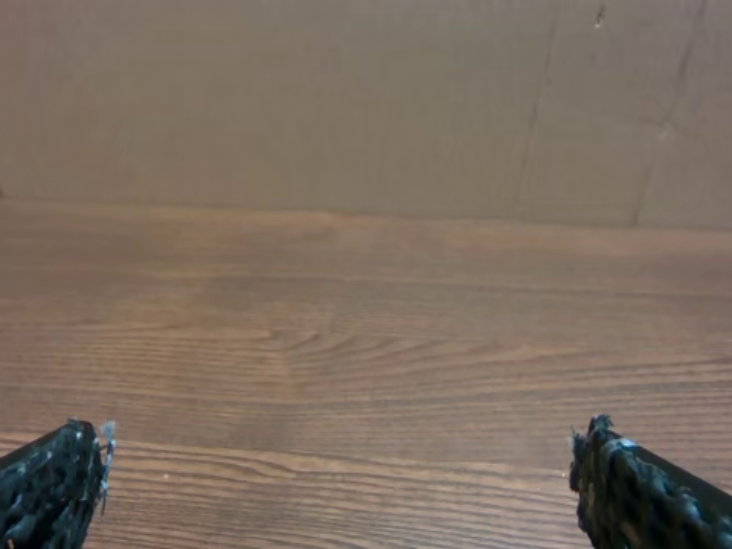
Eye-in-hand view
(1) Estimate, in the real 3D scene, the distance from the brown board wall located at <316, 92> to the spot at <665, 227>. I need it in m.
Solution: 0.451
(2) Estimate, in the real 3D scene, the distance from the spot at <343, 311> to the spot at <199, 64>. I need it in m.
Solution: 0.341
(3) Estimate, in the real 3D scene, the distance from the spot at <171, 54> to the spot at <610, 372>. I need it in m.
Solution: 0.544
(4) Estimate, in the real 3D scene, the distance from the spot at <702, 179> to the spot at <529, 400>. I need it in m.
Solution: 0.422
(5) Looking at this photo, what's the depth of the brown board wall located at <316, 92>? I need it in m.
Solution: 0.562
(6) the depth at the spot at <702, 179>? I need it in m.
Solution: 0.592
